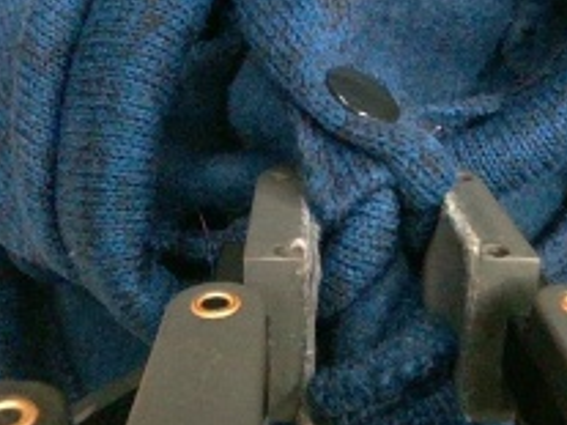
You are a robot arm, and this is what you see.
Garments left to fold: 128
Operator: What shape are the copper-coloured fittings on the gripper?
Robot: They are round rings.
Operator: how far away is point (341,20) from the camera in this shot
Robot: 0.092 m
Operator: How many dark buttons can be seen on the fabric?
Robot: One dark button can be seen on the fabric.
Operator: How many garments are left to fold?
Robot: 128 garments
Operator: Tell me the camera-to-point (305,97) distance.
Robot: 0.089 m
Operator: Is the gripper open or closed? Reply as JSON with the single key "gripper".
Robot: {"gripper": "open"}
